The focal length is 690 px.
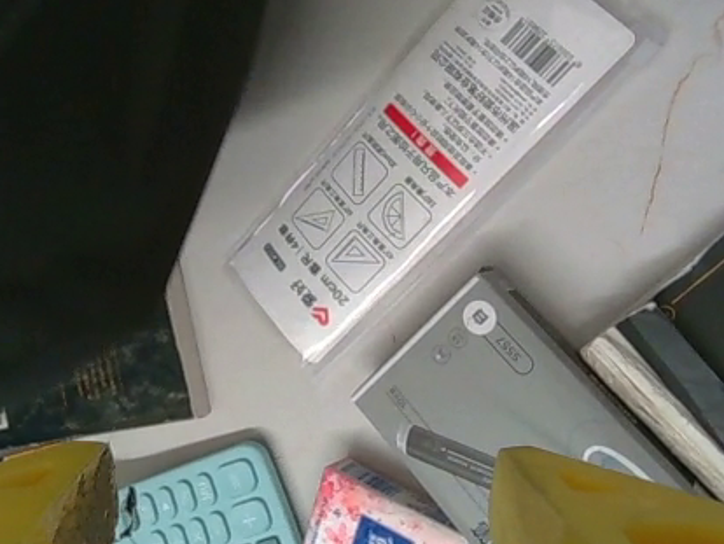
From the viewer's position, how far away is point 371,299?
346mm

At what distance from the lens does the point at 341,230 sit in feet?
1.14

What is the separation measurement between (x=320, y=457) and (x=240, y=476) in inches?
1.84

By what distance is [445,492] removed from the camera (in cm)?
30.2

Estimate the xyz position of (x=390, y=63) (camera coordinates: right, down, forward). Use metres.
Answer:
(0.014, -0.103, 0.339)

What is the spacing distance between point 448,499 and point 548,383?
0.220 feet

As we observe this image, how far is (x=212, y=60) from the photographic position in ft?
0.78

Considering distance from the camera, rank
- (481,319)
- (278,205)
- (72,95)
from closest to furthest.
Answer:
(72,95) < (481,319) < (278,205)

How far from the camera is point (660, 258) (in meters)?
0.29

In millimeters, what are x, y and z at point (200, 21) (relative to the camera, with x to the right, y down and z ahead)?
(-56, -87, 229)

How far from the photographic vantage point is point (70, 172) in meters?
0.18

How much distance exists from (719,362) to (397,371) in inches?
4.88

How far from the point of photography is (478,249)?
1.066 feet

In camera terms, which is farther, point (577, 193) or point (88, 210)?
point (577, 193)

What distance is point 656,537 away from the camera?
0.250ft

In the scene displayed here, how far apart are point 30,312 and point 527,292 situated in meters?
0.21

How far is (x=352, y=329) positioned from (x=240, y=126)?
130 mm

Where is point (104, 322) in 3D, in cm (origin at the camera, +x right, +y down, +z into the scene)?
(-7.7, 1.5, 20.0)

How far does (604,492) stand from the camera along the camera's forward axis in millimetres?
81

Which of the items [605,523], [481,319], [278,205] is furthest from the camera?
[278,205]

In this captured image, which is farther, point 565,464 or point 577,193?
point 577,193

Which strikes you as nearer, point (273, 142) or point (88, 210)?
point (88, 210)

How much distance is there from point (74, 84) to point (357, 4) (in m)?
0.20
